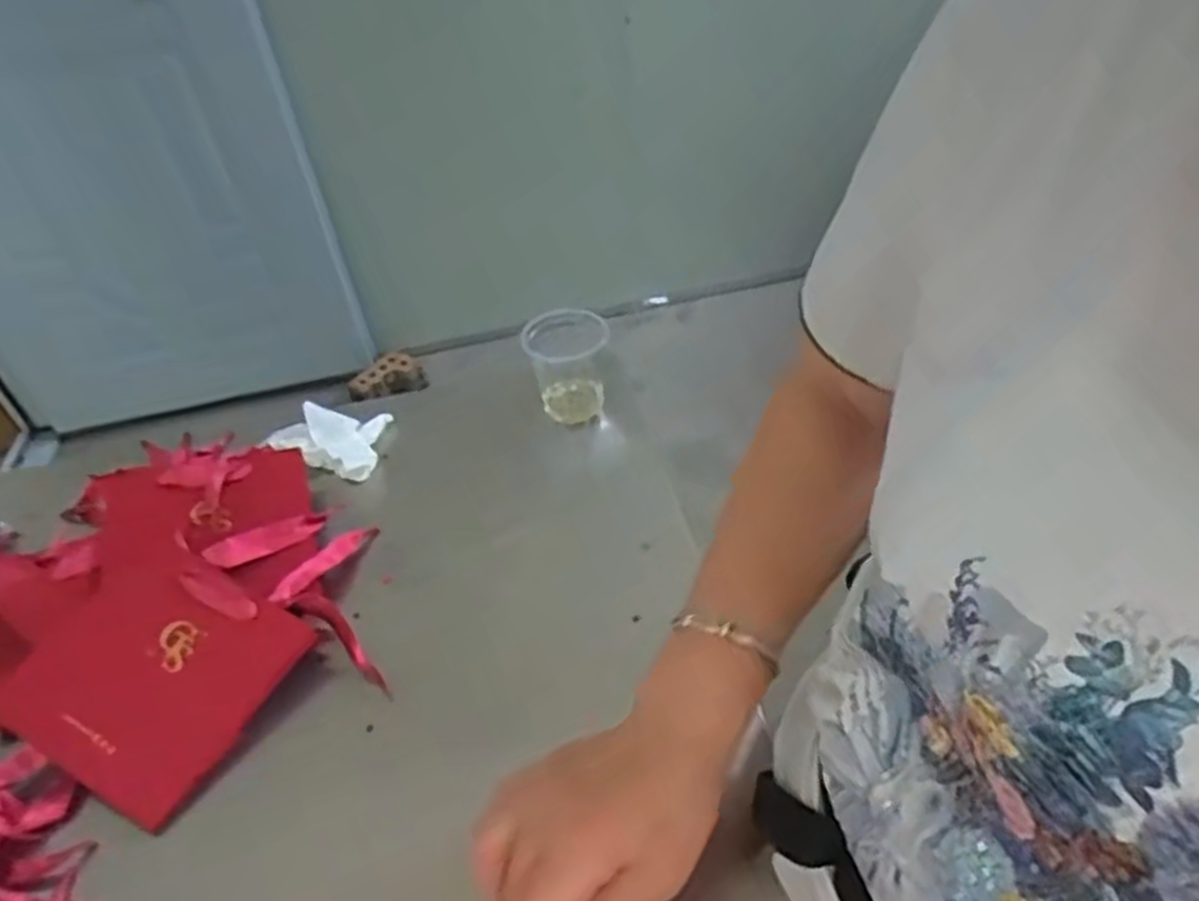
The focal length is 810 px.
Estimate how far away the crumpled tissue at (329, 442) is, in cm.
69.2
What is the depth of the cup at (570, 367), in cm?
69.1
